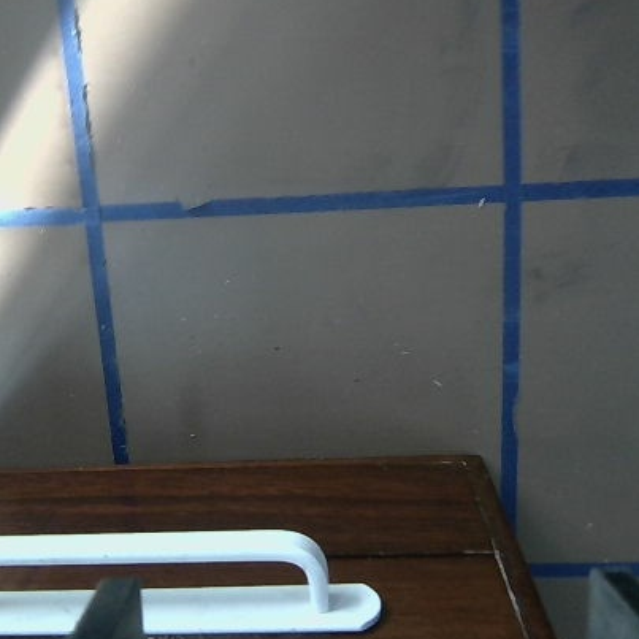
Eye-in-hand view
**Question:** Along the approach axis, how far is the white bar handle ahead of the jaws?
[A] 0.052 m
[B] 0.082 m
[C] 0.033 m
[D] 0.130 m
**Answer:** [D] 0.130 m

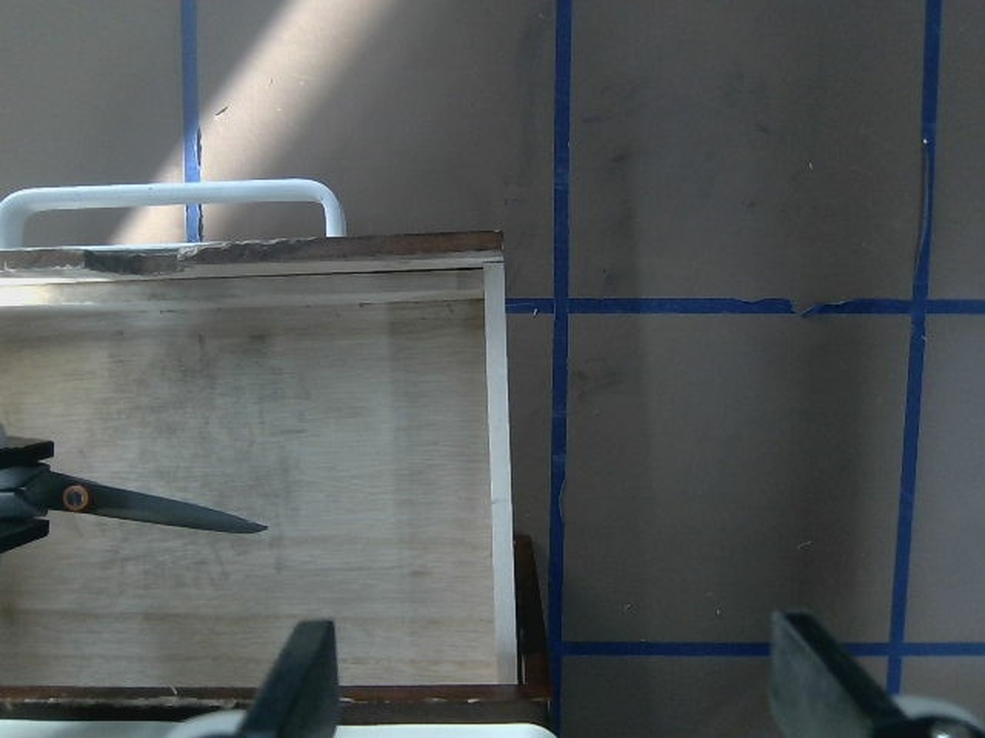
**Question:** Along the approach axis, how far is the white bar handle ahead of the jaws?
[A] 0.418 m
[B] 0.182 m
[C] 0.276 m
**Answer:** [B] 0.182 m

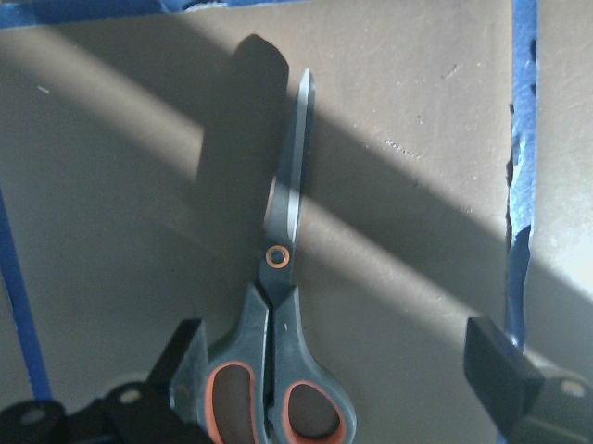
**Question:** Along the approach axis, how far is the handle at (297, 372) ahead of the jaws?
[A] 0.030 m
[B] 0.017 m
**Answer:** [A] 0.030 m

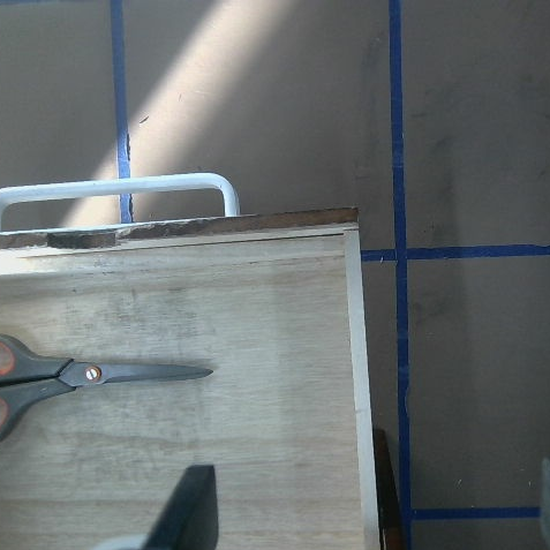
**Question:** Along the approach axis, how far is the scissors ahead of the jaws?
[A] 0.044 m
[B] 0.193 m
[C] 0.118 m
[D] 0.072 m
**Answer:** [B] 0.193 m

